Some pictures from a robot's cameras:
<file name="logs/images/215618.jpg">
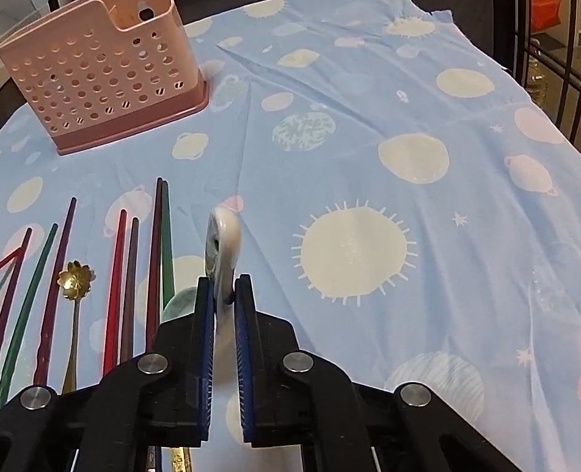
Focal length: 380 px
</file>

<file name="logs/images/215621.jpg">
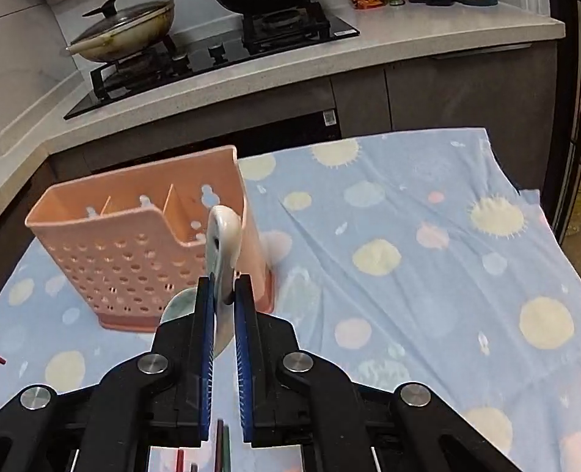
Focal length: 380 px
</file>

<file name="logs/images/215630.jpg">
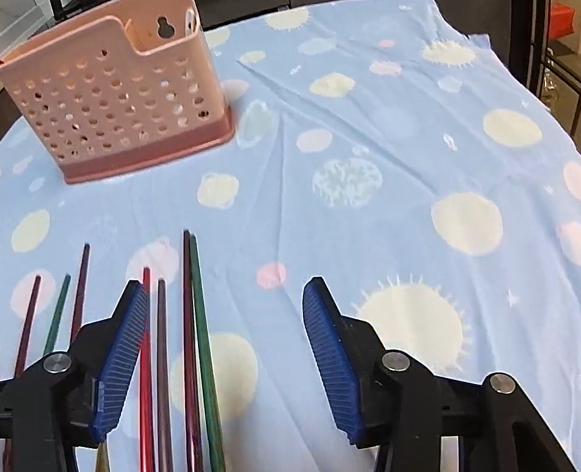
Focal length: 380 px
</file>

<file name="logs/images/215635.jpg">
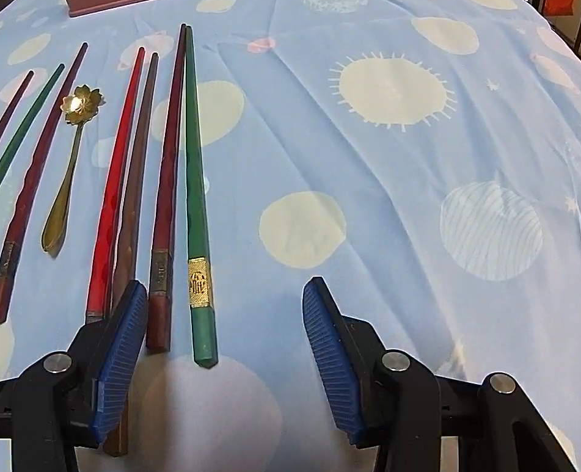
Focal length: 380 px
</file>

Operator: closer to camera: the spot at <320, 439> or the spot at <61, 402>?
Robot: the spot at <61, 402>
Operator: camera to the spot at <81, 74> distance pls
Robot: 224 mm
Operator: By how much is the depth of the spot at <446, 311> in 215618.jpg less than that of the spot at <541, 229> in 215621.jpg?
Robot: 160 mm
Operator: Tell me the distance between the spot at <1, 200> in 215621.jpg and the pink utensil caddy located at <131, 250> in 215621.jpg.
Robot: 536 mm
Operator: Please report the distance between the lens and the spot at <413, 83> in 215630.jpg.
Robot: 331 mm
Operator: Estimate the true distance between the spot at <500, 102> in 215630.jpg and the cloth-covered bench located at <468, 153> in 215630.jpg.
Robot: 86 mm
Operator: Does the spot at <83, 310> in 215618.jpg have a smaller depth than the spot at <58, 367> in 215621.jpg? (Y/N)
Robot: Y
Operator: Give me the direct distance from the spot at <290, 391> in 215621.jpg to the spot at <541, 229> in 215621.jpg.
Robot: 377 mm
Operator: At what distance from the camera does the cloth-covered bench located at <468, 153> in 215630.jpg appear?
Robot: 265 mm
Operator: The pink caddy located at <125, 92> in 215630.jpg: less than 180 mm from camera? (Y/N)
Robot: N
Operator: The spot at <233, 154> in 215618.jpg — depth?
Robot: 291 mm
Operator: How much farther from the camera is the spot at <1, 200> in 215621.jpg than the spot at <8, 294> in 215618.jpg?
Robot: 340 mm
